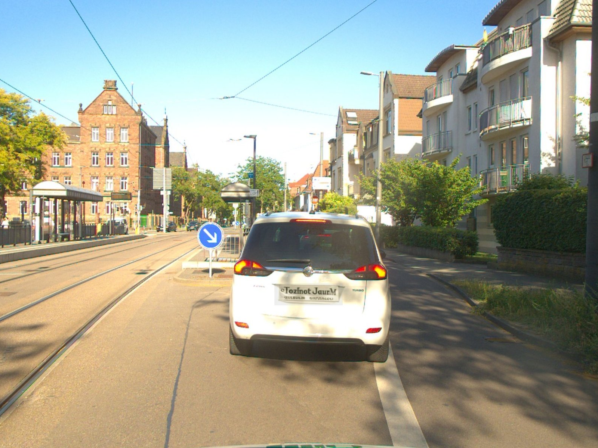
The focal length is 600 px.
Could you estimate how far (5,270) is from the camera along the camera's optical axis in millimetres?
18438

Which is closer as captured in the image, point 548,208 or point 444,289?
point 444,289

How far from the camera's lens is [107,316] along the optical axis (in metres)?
9.71

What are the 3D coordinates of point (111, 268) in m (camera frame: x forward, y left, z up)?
(19.08, 5.97, -1.36)

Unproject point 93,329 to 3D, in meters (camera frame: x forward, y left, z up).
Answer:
(8.53, 2.93, -1.43)

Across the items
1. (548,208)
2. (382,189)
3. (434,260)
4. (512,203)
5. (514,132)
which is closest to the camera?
(548,208)

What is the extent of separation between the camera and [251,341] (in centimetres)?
662

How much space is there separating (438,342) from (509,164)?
22.0 meters

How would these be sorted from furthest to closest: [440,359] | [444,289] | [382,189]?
1. [382,189]
2. [444,289]
3. [440,359]

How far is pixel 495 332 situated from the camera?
9.13 m

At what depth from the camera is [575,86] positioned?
24064 millimetres

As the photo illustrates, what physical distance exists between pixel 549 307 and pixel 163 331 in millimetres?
5413

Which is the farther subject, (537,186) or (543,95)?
(543,95)

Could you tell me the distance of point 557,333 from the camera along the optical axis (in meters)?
8.28

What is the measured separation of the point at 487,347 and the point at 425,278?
9773 millimetres

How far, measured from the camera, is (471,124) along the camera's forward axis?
112 feet

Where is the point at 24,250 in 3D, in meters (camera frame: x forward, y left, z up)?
(24.42, 11.22, -1.02)

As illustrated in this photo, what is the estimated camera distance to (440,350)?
7668mm

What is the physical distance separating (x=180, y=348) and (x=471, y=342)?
3900mm

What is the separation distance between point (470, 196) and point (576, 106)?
24.8 ft

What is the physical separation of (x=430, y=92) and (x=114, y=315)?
3147 centimetres

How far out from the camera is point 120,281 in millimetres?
15294

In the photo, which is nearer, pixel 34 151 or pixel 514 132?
pixel 514 132
